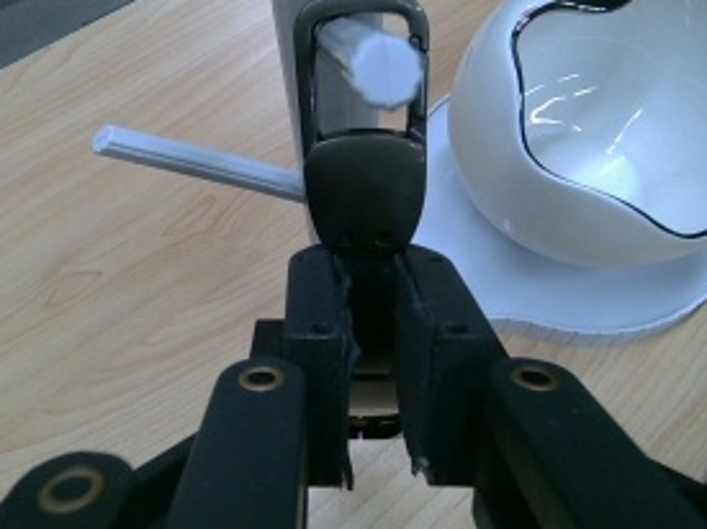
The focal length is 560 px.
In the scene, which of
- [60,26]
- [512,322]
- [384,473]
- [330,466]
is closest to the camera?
[330,466]

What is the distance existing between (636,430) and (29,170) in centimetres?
34.9

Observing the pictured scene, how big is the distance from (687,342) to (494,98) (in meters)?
0.154

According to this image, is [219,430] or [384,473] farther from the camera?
[384,473]

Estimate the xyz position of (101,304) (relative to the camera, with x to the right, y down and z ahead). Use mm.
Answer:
(-130, 21, 278)

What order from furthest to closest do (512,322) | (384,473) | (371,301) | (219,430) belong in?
(512,322) → (384,473) → (371,301) → (219,430)

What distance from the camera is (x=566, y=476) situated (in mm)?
57

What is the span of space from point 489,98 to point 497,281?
0.091m

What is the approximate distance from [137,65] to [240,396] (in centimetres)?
35.5

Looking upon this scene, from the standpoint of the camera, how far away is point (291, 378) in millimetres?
73

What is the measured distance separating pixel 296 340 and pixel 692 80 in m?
0.269

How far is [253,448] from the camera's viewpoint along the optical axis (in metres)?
0.060

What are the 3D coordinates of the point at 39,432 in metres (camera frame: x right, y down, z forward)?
(-0.145, 0.078, 0.247)

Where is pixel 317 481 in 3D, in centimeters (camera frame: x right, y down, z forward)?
(-0.5, 3.2, 8.3)

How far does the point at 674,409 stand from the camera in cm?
25.9

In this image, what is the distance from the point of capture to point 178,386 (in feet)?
0.848

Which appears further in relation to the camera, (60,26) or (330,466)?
(60,26)

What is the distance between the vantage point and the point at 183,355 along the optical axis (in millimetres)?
265

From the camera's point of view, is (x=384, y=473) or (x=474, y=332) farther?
(x=384, y=473)

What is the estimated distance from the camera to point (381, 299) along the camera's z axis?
0.116m

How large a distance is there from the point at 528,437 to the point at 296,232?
0.245 meters

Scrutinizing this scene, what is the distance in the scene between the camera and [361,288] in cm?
11.6

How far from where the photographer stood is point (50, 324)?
272mm
